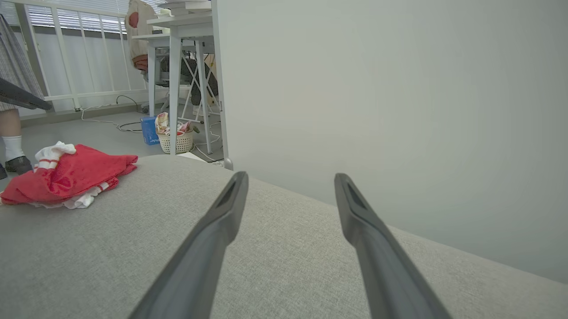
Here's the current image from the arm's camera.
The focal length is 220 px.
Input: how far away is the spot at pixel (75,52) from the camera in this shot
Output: Estimated at 84.0 inches.
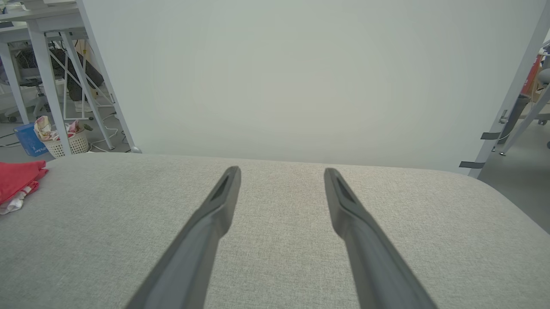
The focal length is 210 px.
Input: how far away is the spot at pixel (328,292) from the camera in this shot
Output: Estimated at 8.8 inches.
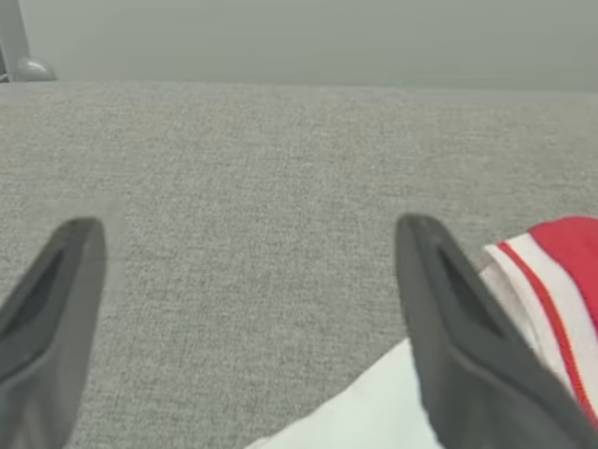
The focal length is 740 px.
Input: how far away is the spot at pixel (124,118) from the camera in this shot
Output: Estimated at 14.2 inches.
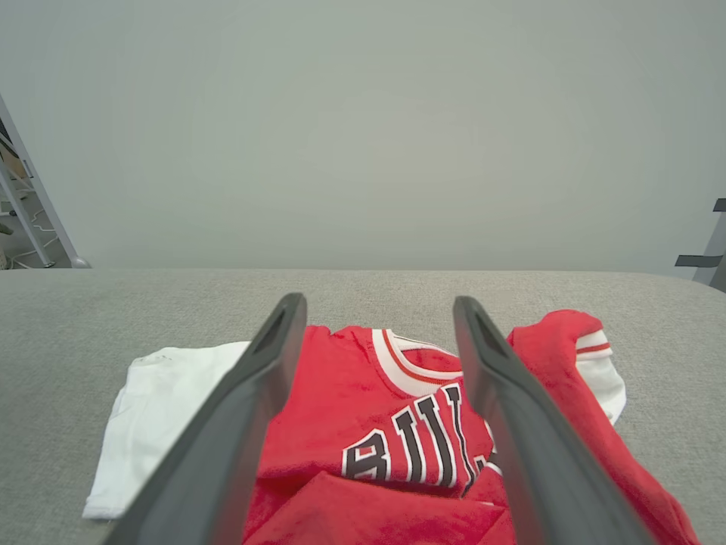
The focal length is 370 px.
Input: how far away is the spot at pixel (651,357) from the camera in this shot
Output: Estimated at 11.3 inches.
